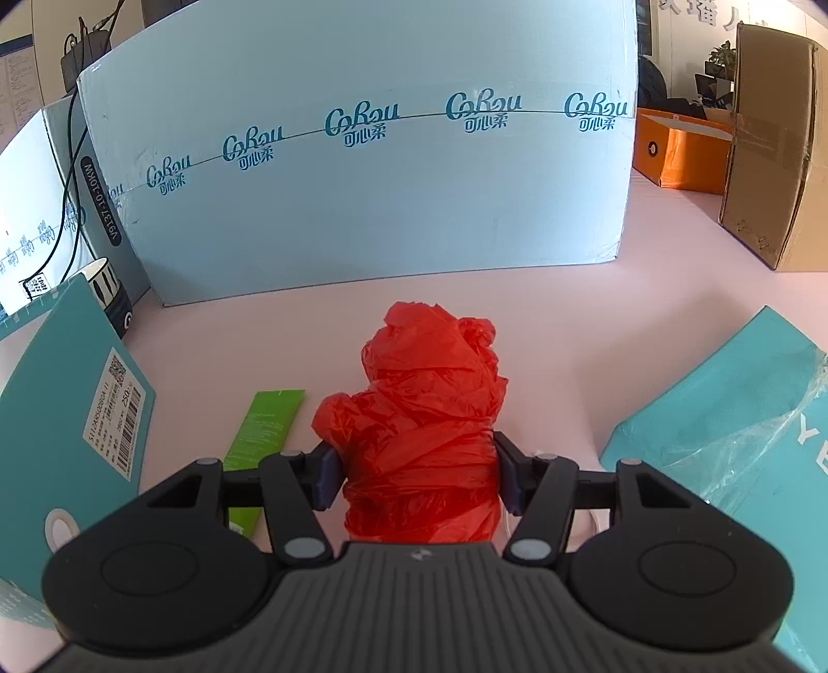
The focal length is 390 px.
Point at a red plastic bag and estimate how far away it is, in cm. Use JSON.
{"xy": [412, 440], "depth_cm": 10.9}
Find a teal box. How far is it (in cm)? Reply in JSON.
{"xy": [740, 430], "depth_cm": 13.2}
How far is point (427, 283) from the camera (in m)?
0.316
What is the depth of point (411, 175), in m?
0.264
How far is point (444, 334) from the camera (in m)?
0.128
